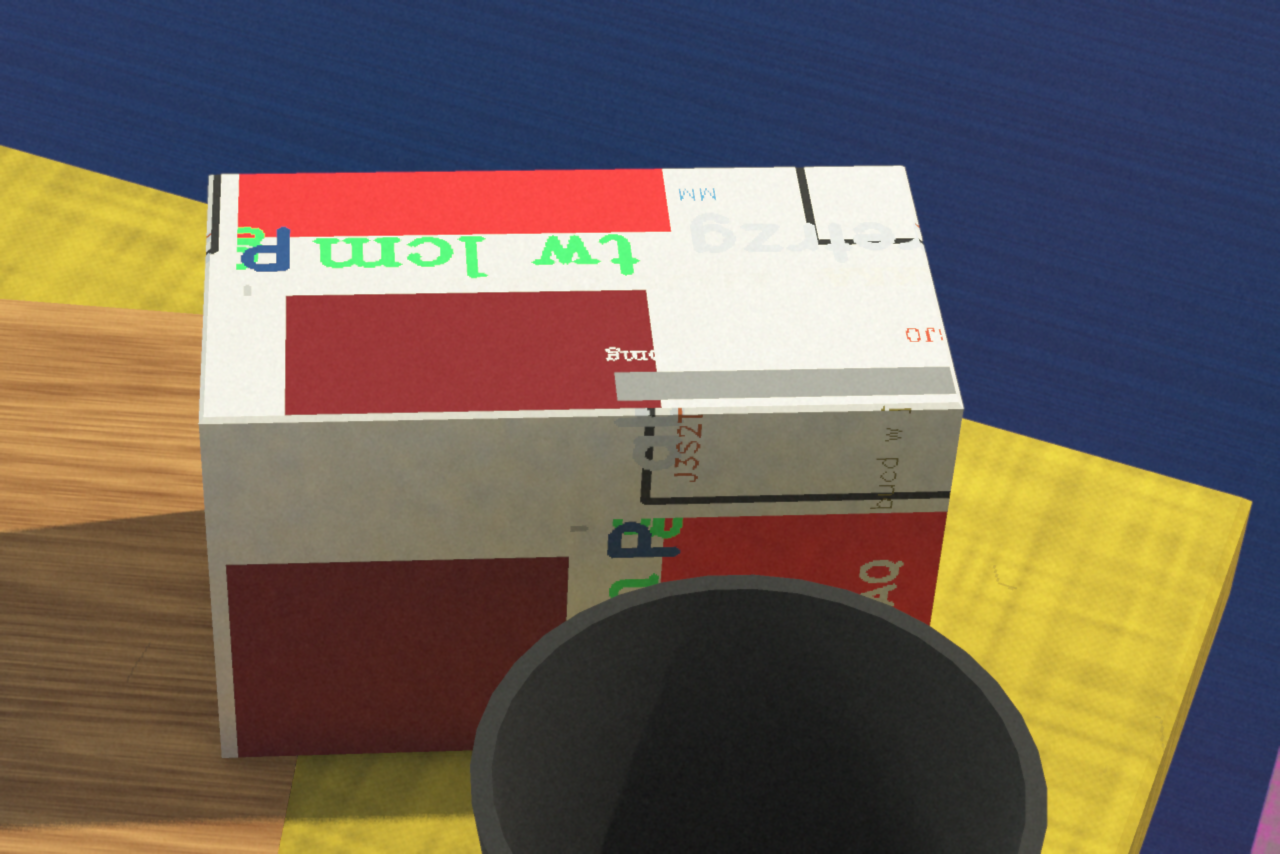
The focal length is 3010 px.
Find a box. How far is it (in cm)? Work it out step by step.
Location: (545, 421)
Opposite edges: (202, 467), (957, 444)
Size in the image = √((957 - 202)² + (467 - 444)²) = 755 px
Physical size ≈ 12.2 cm
Distance = focal length · physical size / size in the image = 3010 · 12.2 / 755 = 48.6 cm
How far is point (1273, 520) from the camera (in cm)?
98.0
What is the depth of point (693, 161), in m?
0.977
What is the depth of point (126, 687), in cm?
53.9
